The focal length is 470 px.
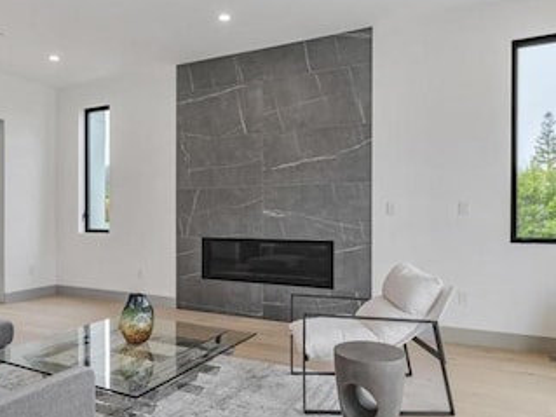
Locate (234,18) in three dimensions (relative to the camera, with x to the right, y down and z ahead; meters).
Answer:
(-0.42, -1.72, 4.24)

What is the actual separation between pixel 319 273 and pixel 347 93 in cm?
181

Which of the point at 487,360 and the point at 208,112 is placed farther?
the point at 208,112

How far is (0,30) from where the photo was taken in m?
4.27

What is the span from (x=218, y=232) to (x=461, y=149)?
2611 millimetres

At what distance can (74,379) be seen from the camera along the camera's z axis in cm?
149

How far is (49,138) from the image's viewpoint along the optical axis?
6.25 meters

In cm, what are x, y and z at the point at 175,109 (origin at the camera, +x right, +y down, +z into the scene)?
(-126, -119, 553)

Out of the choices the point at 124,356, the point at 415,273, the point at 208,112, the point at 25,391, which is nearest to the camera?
the point at 25,391

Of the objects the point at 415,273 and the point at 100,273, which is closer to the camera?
the point at 415,273

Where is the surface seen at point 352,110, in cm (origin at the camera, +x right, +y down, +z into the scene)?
(70, -95, 464)

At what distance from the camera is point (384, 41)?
451cm

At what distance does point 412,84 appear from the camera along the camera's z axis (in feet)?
14.5

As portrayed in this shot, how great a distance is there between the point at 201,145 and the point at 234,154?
0.46m

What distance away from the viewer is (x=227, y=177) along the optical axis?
17.1 ft

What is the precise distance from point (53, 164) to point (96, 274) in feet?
5.58

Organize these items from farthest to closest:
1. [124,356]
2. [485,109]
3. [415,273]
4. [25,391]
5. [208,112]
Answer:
[208,112] → [485,109] → [415,273] → [124,356] → [25,391]

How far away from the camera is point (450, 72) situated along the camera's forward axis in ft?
14.0

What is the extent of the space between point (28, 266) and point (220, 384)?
4.17 meters

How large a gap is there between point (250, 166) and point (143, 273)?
1966mm

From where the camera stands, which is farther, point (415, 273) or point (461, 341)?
point (461, 341)

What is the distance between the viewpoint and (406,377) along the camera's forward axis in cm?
333

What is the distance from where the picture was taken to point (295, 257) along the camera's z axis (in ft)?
16.1
